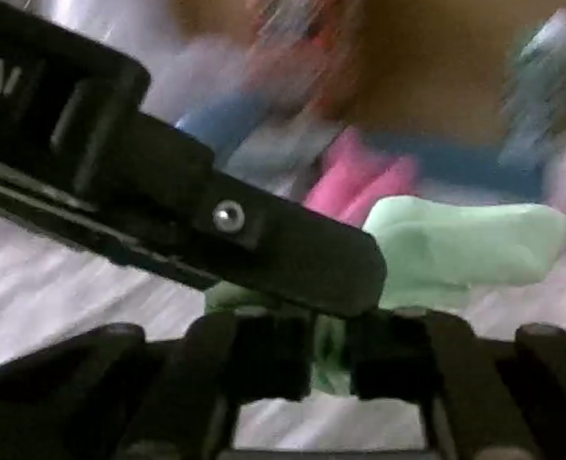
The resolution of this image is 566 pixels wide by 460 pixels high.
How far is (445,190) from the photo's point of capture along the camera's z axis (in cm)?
41.3

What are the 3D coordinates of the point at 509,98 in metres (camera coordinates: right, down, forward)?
(0.209, -0.118, 0.506)

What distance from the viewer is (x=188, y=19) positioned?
0.712 meters

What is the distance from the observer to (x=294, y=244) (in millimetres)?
94

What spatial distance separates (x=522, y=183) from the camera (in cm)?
43.3

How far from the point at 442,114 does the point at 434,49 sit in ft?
0.229

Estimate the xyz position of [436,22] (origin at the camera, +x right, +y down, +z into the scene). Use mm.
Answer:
(158, -211, 567)

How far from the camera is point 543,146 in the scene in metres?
0.493

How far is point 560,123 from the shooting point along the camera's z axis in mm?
489

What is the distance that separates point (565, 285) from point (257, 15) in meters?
0.391

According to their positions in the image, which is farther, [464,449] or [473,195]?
[473,195]

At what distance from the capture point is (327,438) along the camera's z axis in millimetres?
186

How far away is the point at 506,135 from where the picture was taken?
20.31 inches

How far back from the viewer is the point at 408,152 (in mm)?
519

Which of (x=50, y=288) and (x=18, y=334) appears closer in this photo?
(x=18, y=334)

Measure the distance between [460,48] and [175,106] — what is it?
1.008 ft

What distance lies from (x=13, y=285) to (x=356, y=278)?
0.222 metres

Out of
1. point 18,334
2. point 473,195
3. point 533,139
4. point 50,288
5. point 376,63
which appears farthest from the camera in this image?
point 376,63

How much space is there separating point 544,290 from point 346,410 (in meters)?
0.125

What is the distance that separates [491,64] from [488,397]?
1.812ft

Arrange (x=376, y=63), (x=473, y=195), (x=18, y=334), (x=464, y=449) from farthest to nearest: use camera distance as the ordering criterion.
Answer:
(x=376, y=63) → (x=473, y=195) → (x=18, y=334) → (x=464, y=449)

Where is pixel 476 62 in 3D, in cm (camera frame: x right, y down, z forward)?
(19.7, -16.8, 56.1)
